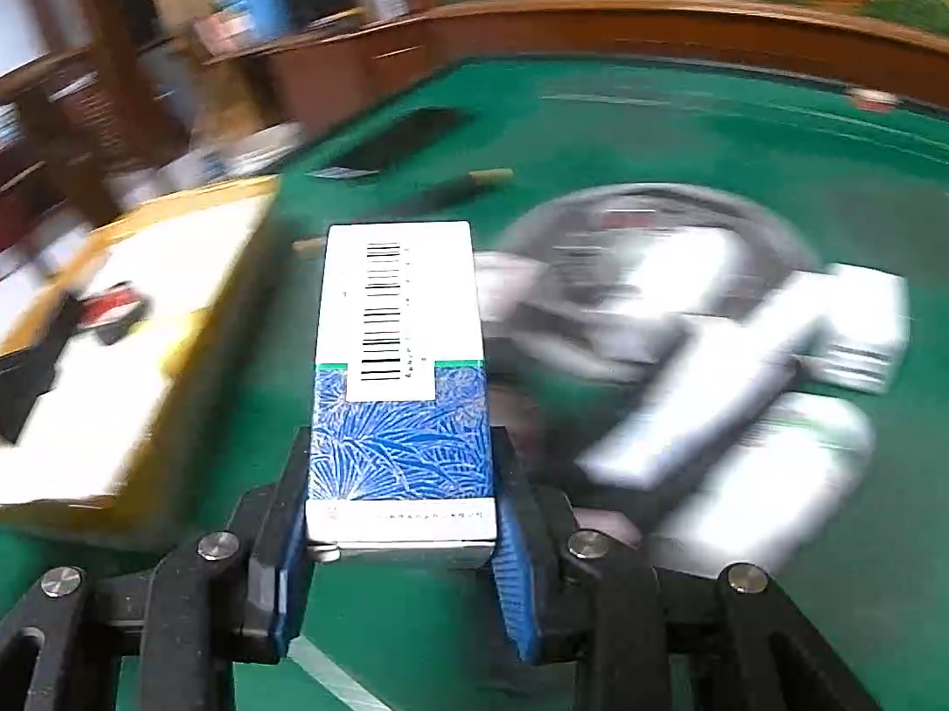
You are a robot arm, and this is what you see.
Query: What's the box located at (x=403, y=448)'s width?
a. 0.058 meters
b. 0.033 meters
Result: b
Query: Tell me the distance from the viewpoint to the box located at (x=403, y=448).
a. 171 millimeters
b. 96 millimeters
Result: b
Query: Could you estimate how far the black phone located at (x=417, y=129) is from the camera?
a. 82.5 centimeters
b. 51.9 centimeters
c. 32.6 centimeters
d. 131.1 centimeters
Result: b
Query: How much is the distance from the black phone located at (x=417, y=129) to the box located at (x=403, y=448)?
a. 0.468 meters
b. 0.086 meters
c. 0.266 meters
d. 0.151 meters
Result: a
